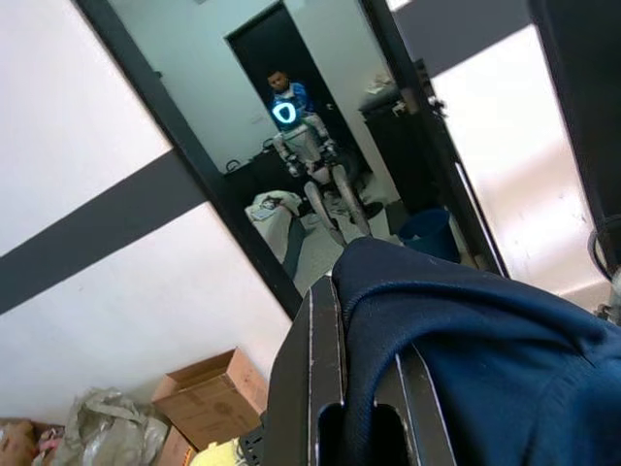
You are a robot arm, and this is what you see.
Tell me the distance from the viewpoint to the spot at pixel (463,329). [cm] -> 8.6 centimeters
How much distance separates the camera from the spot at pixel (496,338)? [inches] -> 3.5 inches
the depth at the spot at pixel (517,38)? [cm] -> 97.1 centimeters
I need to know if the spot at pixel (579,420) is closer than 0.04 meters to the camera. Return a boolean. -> false
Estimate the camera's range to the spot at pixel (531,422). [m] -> 0.081 meters
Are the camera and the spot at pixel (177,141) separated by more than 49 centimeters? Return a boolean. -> true
